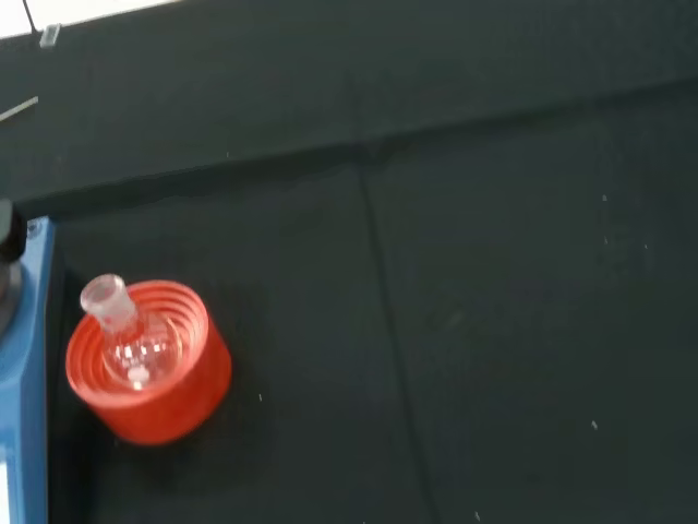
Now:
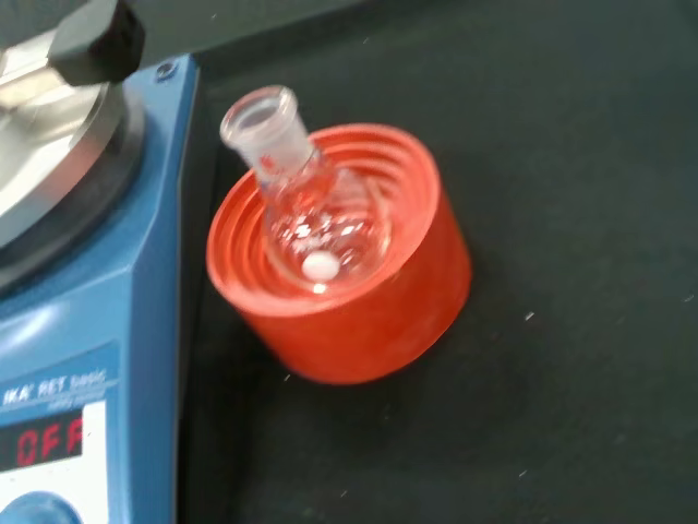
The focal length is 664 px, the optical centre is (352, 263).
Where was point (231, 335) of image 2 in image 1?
[78, 415]
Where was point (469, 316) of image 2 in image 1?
[229, 397]
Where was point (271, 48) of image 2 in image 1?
[106, 198]
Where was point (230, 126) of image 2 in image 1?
[85, 299]
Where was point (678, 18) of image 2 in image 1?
[363, 210]
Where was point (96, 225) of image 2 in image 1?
out of view
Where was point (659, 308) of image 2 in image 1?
[326, 391]
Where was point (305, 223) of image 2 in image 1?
[129, 349]
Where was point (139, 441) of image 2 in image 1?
[26, 484]
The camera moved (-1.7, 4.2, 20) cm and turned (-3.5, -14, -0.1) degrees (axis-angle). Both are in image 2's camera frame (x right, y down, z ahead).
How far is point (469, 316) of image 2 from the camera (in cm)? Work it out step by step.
In image 1: (229, 397)
Lens distortion: small
Corrected for the turn = (229, 397) rotated by (3.5, 14, 0.1) degrees = (393, 353)
Parallax in x = 393 - 469 = -76 px
Pixels from centre = 393 - 352 = 41 px
Depth = (focal length * move right - pixels from centre * move ahead) / parallax = (664 * (-1.7) - 41 * 20) / (-76) = (-1128.8 - 820) / (-76) = -1948.8 / (-76) = 25.6 cm
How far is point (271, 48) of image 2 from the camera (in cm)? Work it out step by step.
In image 1: (106, 198)
Lens distortion: small
Corrected for the turn = (106, 198) rotated by (3.5, 14, 0.1) degrees = (277, 161)
Parallax in y = 161 - 48 = 113 px
Pixels from centre = 161 - 263 = -102 px
Depth = (focal length * move down - pixels from centre * move ahead) / parallax = (664 * 4.2 - (-102) * 20) / 113 = (2788.8 - (-2040)) / 113 = 4828.8 / 113 = 42.7 cm
